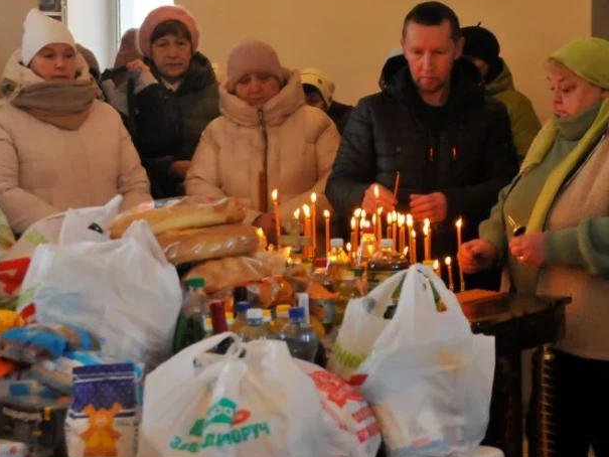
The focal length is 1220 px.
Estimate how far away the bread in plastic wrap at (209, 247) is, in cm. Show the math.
Endpoints: (163, 252), (261, 236)
Physical size ≈ 23.2 cm
Size in pixels = sqrt((261 - 163)^2 + (252 - 236)^2) = 99 px
Distance from the camera = focal length * physical size / size in pixels = 1220 * 23.2 / 99 = 285.9 cm
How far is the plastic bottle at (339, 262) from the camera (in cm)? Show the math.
Endpoints: (335, 237), (341, 281)
Physical size ≈ 11.0 cm
Size in pixels = sqrt((341 - 335)^2 + (281 - 237)^2) = 44 px
Distance from the camera = focal length * physical size / size in pixels = 1220 * 11.0 / 44 = 305.0 cm
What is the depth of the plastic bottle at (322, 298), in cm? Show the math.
Endpoints: (314, 260), (326, 337)
Physical size ≈ 17.6 cm
Size in pixels = sqrt((326 - 314)^2 + (337 - 260)^2) = 78 px
Distance from the camera = focal length * physical size / size in pixels = 1220 * 17.6 / 78 = 275.3 cm
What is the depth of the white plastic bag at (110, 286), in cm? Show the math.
Endpoints: (18, 297), (181, 296)
Physical size ≈ 33.2 cm
Size in pixels = sqrt((181 - 18)^2 + (297 - 296)^2) = 163 px
Distance from the camera = focal length * physical size / size in pixels = 1220 * 33.2 / 163 = 248.5 cm
